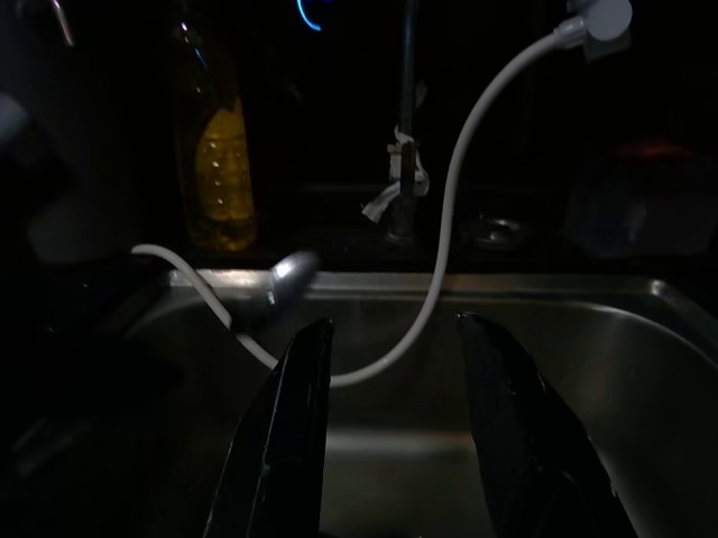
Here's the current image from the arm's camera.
Distance of the point at <403, 49> from the lens? Answer: about 41.5 cm
how far is it the point at <158, 281> to the point at <585, 185> Answer: about 45.5 cm
Depth of the point at <158, 281> from the viewer? Answer: about 46.9 cm
